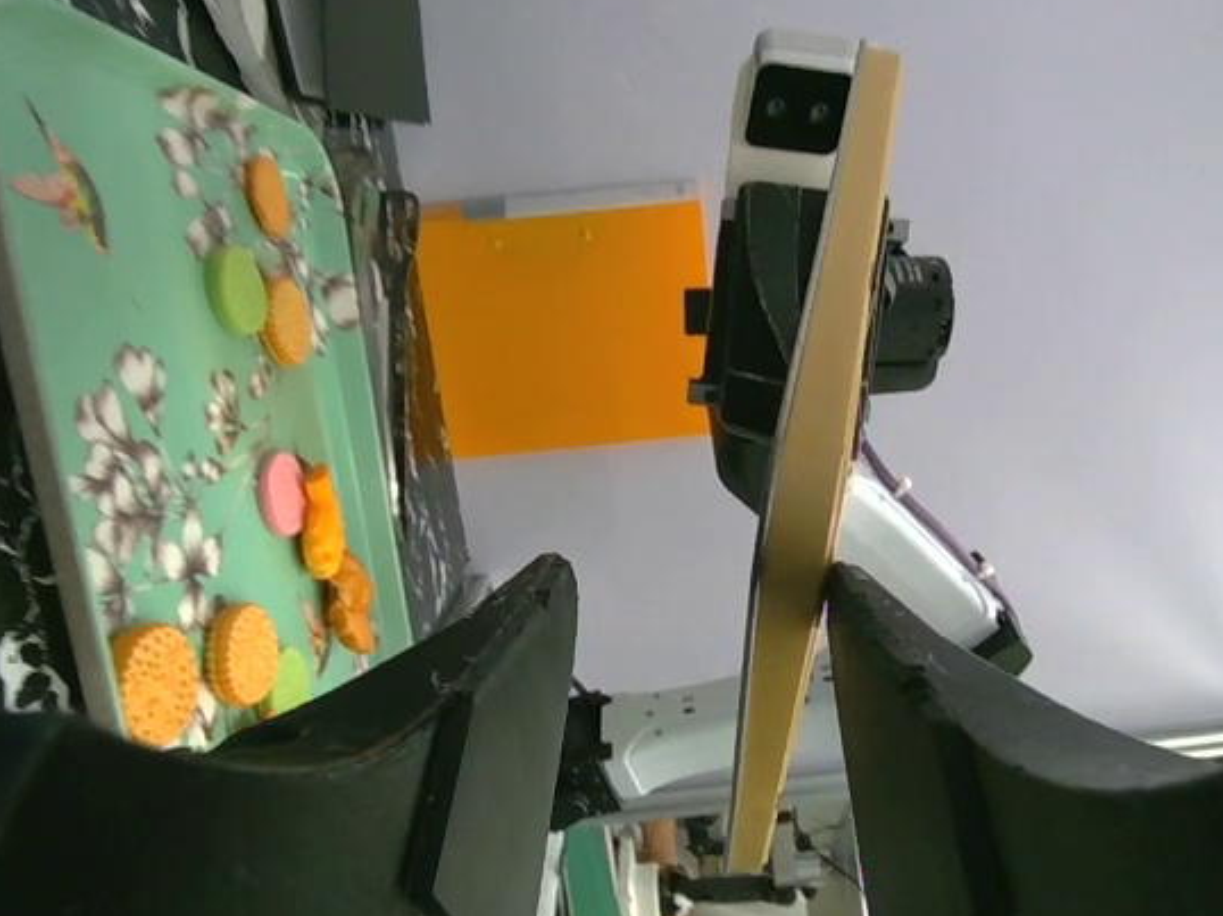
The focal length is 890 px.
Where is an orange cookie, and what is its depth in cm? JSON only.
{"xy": [242, 635], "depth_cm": 40.3}
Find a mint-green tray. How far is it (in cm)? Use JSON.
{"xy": [155, 410], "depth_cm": 37.1}
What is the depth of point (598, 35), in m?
0.82
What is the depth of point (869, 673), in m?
0.11
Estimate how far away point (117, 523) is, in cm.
33.9
